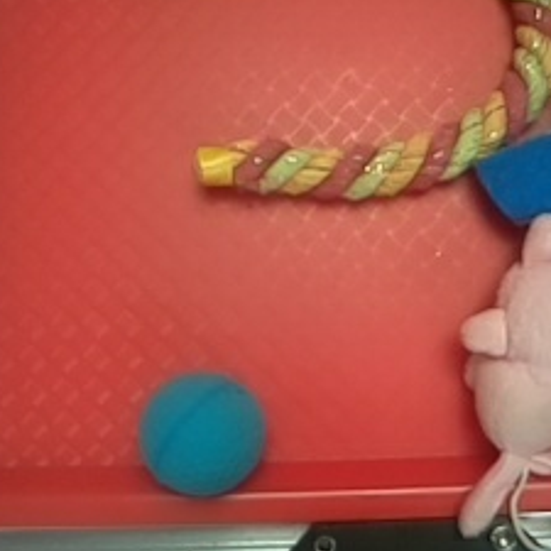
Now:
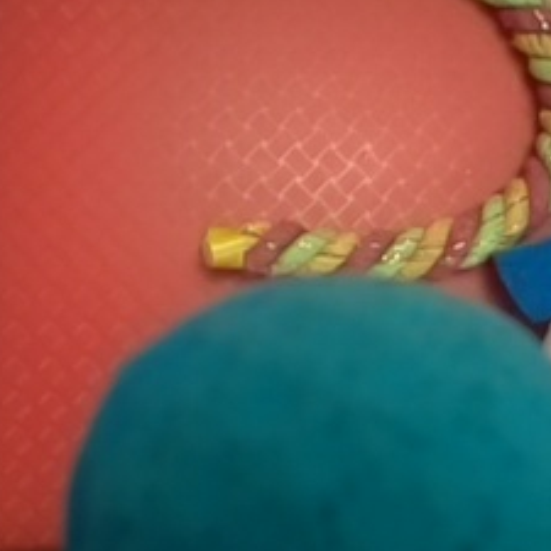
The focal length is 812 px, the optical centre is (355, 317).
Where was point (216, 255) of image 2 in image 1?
[207, 172]
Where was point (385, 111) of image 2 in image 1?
[367, 37]
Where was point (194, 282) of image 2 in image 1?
[192, 205]
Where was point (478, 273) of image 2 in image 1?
[462, 182]
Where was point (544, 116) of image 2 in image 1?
[520, 31]
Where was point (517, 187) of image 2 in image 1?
[495, 97]
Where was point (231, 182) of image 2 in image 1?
[223, 110]
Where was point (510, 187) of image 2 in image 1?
[488, 98]
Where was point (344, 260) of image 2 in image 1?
[329, 173]
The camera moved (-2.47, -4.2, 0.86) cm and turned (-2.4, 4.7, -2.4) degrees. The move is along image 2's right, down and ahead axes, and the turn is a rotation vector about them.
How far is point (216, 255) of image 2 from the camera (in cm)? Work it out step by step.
Same point in image 1: (207, 172)
Lens distortion: small
Corrected for the turn = (207, 172) rotated by (2.4, -4.7, 2.4) degrees = (143, 126)
Parallax in y = 126 - 255 = -129 px
Pixels from centre = 126 - 317 = -191 px
Depth = (focal length · move down - pixels from centre · move ahead) / parallax = (812 · (-4.2) - (-191) · 0.86) / (-129) = (-3410.4 - (-164.26)) / (-129) = -3246.14 / (-129) = 25.2 cm
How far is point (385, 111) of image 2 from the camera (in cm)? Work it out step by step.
Same point in image 1: (367, 37)
Lens distortion: small
Corrected for the turn = (367, 37) rotated by (2.4, -4.7, 2.4) degrees = (313, -3)
Parallax in y = -3 - 111 = -114 px
Pixels from centre = -3 - 317 = -320 px
Depth = (focal length · move down - pixels from centre · move ahead) / parallax = (812 · (-4.2) - (-320) · 0.86) / (-114) = (-3410.4 - (-275.2)) / (-114) = -3135.2 / (-114) = 27.5 cm
